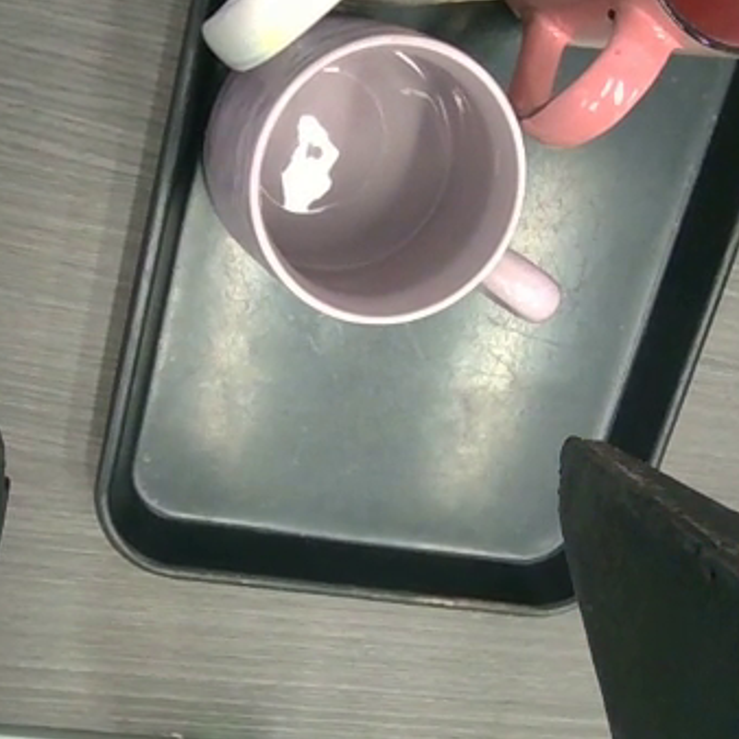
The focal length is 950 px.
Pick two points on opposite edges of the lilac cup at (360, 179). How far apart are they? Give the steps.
True size ≈ 9.5 cm
Edges: (243, 248), (503, 96)
Apparent size = √((503 − 243)² + (248 − 96)²) = 301 px
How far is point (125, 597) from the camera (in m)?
0.42
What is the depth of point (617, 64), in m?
0.27
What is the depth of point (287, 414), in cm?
40.7
